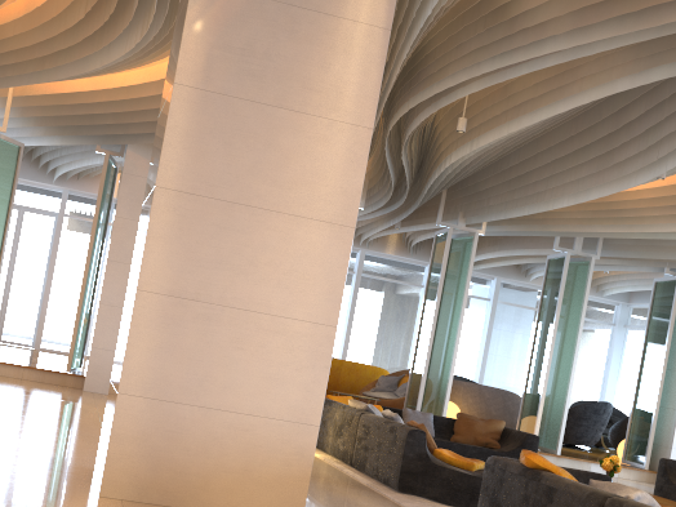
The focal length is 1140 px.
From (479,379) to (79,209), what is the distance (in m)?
9.34

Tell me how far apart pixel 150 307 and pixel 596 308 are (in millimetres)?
20620

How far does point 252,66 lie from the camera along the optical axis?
23.1ft

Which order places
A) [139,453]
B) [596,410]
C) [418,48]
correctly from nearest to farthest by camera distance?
[139,453] < [418,48] < [596,410]

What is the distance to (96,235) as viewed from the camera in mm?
16727

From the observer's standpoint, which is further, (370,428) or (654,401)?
(654,401)

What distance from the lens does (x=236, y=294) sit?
22.8 ft

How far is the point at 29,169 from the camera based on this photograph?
22983mm

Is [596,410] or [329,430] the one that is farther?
[596,410]

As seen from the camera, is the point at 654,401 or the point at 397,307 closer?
the point at 654,401

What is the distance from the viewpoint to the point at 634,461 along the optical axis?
61.6 feet

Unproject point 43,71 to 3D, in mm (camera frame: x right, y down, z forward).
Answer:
(-3266, -2000, 12929)

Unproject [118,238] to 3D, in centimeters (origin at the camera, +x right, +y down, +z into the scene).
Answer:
(-310, -21, 1625)

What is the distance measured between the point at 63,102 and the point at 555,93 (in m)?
8.12

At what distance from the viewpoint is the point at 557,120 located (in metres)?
12.2

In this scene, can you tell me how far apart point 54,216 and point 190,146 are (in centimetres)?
1731

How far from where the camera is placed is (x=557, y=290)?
59.9 ft

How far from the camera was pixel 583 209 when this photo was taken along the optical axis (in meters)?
16.2

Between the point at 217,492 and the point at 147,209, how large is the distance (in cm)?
182

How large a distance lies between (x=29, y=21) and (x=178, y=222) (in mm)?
6045

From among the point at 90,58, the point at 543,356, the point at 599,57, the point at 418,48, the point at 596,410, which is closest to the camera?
the point at 599,57

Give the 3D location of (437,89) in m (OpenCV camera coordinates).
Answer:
(0.87, -1.42, 10.13)

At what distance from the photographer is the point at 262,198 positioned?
23.0 feet
